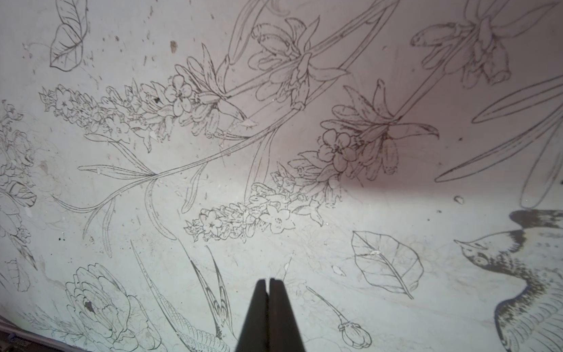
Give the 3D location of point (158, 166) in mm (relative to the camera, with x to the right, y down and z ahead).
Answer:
(-90, -7, 162)

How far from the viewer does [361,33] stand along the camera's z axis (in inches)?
4.14

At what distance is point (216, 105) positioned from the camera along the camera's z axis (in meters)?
0.135

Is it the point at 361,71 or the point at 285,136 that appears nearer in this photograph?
the point at 361,71

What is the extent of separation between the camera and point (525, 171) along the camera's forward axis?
0.107m

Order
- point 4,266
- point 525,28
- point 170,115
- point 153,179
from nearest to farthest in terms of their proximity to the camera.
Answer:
1. point 525,28
2. point 170,115
3. point 153,179
4. point 4,266

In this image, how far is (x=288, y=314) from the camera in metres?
0.077

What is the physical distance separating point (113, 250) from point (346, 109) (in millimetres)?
231

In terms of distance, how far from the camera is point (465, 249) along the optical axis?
125mm

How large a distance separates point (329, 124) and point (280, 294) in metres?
0.080

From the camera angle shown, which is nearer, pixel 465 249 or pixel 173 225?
pixel 465 249

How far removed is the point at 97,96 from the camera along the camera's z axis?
0.157 meters

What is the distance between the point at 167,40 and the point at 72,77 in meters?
0.091

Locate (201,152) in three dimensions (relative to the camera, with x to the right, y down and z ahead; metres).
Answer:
(-0.053, -0.015, 0.149)

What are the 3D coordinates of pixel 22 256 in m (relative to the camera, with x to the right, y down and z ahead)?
(-0.309, 0.088, 0.262)

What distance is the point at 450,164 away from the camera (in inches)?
4.49

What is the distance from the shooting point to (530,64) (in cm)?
9.5

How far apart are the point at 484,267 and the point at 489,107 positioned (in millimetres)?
77

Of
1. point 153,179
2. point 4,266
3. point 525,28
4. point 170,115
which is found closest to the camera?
point 525,28

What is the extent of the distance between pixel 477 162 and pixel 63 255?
0.357m

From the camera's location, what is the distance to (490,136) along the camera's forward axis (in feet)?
0.348

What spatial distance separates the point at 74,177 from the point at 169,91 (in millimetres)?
132

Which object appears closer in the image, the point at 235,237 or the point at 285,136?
the point at 285,136
